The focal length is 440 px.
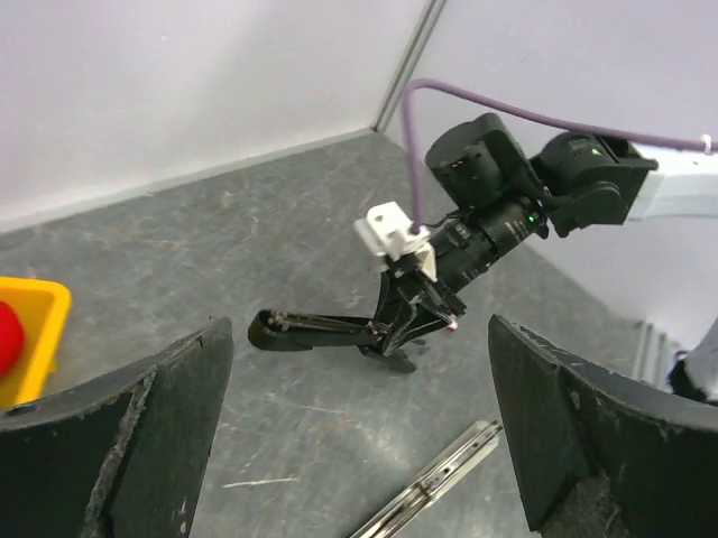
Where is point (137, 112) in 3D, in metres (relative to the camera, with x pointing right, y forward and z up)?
(-0.284, 0.543, 0.196)

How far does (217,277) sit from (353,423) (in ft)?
0.80

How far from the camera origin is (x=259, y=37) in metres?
0.62

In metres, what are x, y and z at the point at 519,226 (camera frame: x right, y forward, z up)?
(0.136, 0.389, 0.038)

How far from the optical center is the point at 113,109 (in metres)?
0.52

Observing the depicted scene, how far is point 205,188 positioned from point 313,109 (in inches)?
11.31

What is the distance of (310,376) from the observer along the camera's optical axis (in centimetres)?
50.6

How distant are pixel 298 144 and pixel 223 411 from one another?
562 millimetres

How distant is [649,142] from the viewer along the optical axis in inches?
14.61

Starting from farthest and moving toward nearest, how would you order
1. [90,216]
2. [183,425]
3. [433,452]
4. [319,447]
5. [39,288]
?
[90,216]
[433,452]
[319,447]
[39,288]
[183,425]

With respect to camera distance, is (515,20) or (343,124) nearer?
(515,20)

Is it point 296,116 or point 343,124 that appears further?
point 343,124

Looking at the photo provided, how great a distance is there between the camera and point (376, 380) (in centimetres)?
53.9

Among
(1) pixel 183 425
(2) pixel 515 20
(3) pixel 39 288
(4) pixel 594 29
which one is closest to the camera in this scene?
(1) pixel 183 425

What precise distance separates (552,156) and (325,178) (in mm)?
486

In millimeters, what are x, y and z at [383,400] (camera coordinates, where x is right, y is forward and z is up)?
(20, 522, -155)

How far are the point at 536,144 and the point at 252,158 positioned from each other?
0.56 m

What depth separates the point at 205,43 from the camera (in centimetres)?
55.5

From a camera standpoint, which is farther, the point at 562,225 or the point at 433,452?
the point at 433,452

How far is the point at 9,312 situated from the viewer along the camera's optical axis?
1.208ft

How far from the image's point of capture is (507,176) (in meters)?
0.36

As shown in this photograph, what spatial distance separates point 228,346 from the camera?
14.3cm

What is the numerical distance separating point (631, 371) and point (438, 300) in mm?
575
